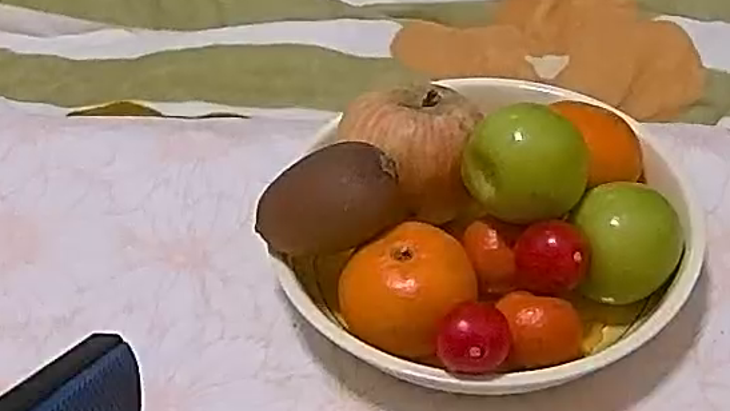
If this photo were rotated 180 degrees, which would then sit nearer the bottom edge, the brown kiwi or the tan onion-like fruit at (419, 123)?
The tan onion-like fruit
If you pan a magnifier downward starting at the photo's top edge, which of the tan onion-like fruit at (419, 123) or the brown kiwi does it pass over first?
The tan onion-like fruit
